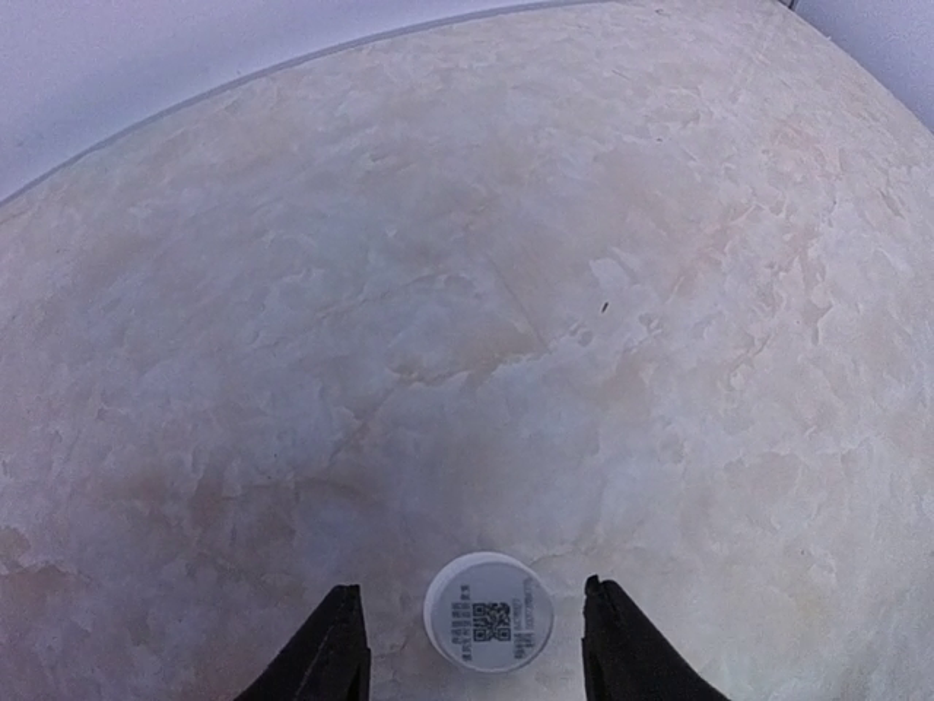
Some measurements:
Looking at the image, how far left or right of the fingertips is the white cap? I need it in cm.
right by 0.3 centimeters
